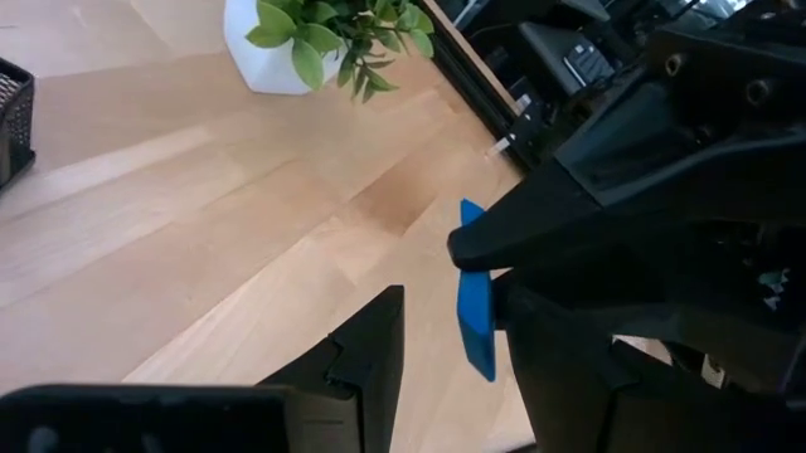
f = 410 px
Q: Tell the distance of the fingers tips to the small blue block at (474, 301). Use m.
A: 0.012 meters
